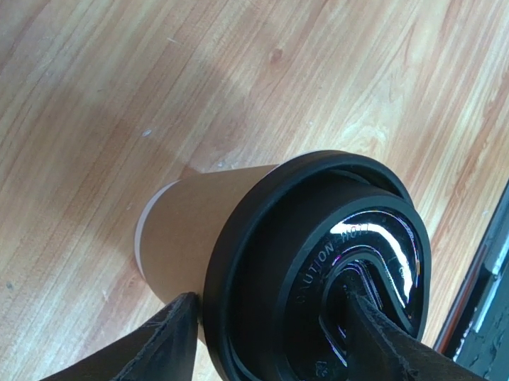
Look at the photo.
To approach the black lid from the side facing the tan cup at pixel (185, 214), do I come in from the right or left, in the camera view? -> Left.
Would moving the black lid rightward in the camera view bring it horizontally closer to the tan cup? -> No.
